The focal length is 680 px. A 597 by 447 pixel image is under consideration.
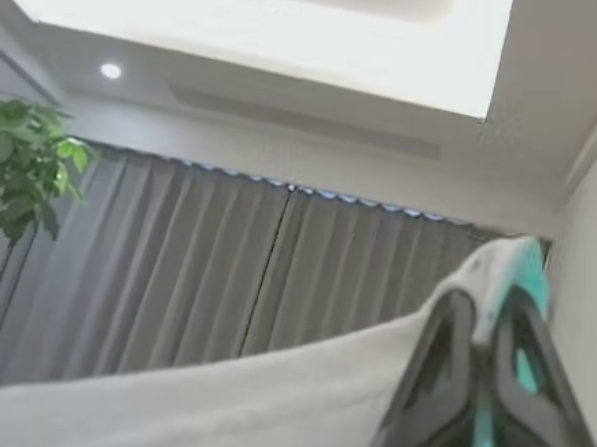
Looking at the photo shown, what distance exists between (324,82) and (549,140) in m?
1.129

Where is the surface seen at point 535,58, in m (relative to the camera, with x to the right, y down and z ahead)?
(0.910, -0.652, 2.544)

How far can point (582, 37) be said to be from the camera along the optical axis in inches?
89.94

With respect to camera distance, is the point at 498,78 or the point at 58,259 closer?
the point at 498,78

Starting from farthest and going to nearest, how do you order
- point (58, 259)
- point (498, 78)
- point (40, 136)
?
1. point (58, 259)
2. point (40, 136)
3. point (498, 78)

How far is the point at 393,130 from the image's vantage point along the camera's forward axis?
3931 mm

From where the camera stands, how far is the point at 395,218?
4.056 metres

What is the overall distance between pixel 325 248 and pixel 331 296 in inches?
11.36

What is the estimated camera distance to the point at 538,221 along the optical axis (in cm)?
382.4

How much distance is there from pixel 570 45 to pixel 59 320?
3.125m

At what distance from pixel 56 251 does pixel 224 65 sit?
1449 mm

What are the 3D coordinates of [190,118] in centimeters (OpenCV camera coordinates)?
(-60.9, -61.4, 433.4)

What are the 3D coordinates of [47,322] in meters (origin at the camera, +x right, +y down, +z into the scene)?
(-1.341, 0.559, 4.175)

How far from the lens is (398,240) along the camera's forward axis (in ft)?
13.162

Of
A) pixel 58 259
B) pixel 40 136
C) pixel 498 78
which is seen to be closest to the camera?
pixel 498 78

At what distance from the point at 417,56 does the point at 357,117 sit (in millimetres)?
851

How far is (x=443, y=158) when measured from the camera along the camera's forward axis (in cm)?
403.1

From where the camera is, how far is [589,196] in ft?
9.610

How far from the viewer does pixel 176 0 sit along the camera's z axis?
134.12 inches

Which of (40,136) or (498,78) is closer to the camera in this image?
(498,78)

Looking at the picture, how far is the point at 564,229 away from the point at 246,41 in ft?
6.119

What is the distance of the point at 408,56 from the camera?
10.211ft
